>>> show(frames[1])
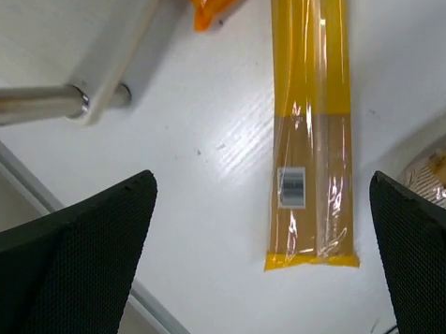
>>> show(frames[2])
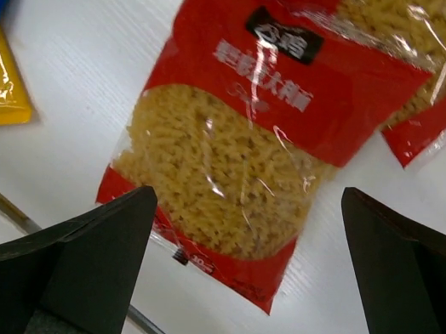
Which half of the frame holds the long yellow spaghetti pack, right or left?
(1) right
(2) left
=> 2
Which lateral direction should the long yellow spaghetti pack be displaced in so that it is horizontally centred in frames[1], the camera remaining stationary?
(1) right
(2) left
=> 2
